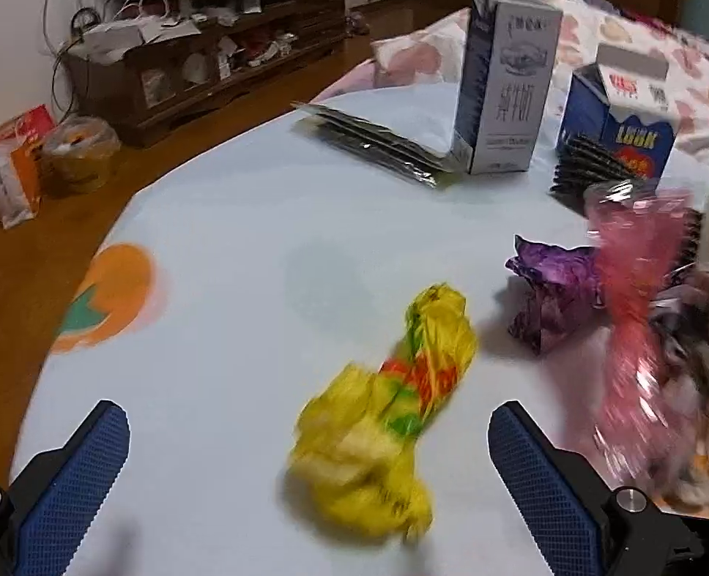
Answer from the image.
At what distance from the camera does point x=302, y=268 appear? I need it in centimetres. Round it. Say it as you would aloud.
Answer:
Twenty-three centimetres.
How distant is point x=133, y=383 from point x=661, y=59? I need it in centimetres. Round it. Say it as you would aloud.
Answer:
Forty-one centimetres.
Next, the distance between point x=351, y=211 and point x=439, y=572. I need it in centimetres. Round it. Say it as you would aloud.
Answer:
Twenty centimetres.
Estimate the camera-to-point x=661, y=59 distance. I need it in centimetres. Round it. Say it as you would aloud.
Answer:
Twenty-six centimetres.
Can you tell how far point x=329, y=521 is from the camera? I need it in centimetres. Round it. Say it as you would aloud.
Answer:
Fifteen centimetres.
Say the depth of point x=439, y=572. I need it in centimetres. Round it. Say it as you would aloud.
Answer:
Thirteen centimetres.
